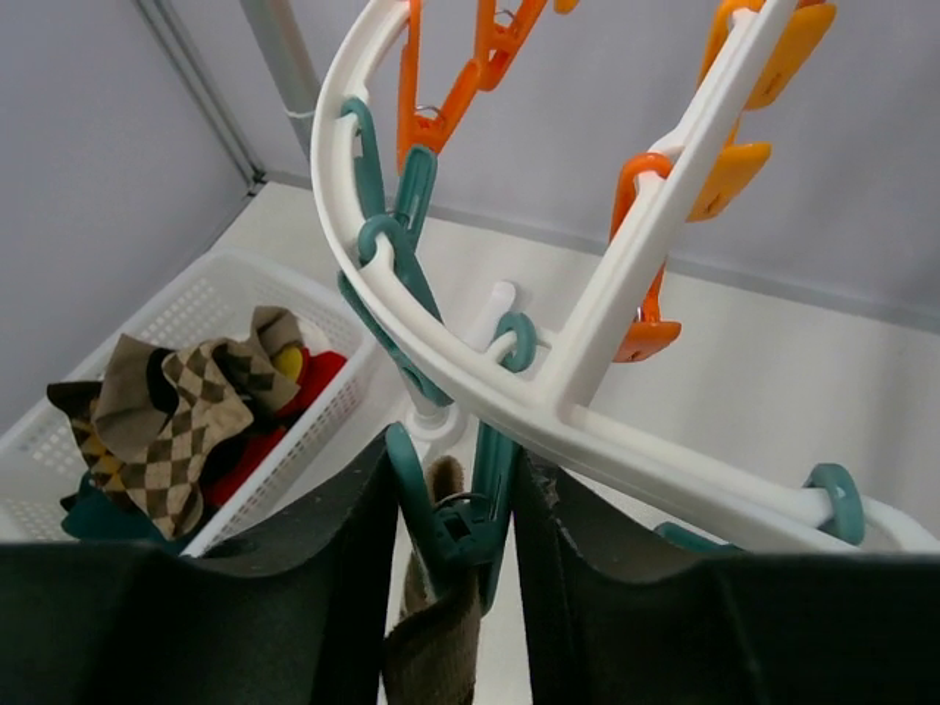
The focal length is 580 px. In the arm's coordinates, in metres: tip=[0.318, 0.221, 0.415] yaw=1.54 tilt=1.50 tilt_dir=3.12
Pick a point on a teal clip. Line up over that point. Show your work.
Teal clip: at (448, 514)
Spot straight below the gripper: (455, 435)
Offset right in the image ≈ -0.001 m
Offset up in the image ≈ -0.022 m
Image right, in the arm's axes = (cos(yaw), sin(yaw)) = (cos(1.54), sin(1.54)) = (0.031, 1.000)
Image up, in the arm's axes = (-sin(yaw), cos(yaw)) = (-1.000, 0.031)
Move = offset right × image right + offset up × image up = -0.001 × (0.031, 1.000) + (-0.022) × (-1.000, 0.031) = (0.022, -0.002) m
Goal = tip + move = (0.318, 0.221) + (0.022, -0.002) = (0.340, 0.219) m
Length of the move = √(0.022² + (-0.002)²) = 0.022 m
Lined up before moving (within 0.02 m)? 0.022 ≥ 0.02, so no
